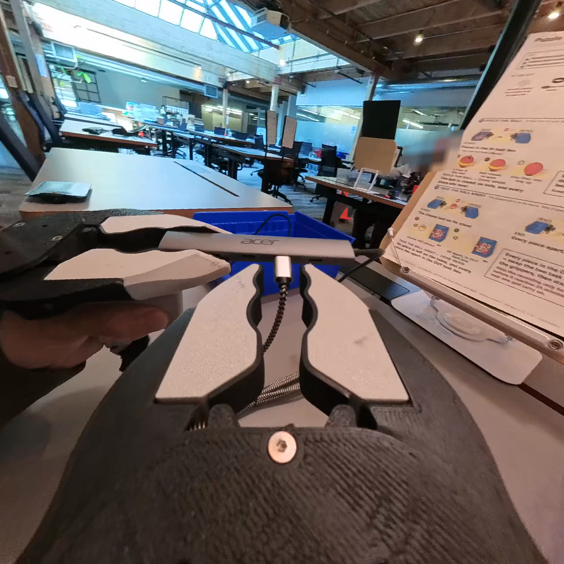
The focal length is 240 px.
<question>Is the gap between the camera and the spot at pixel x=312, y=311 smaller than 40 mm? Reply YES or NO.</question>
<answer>NO</answer>
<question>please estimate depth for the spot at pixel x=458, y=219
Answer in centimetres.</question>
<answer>Around 37.7 cm.</answer>
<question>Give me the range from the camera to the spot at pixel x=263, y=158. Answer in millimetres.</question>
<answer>Maybe 3109 mm.</answer>
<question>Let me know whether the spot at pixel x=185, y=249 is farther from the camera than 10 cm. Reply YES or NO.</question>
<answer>YES</answer>
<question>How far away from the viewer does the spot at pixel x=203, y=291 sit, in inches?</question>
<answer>I'd estimate 17.1 in.</answer>
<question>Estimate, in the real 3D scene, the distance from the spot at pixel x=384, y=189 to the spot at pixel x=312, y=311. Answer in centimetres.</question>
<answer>~242.3 cm</answer>
